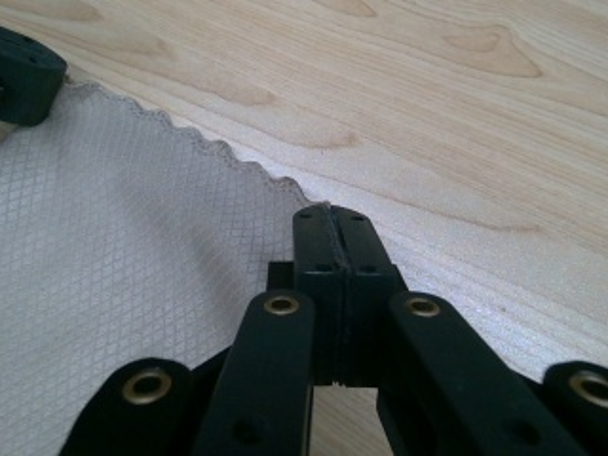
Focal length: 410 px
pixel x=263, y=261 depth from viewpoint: 10.5 centimetres
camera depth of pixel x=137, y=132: 12.7 centimetres
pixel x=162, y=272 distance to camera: 10.6 centimetres
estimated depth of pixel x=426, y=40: 15.9 centimetres
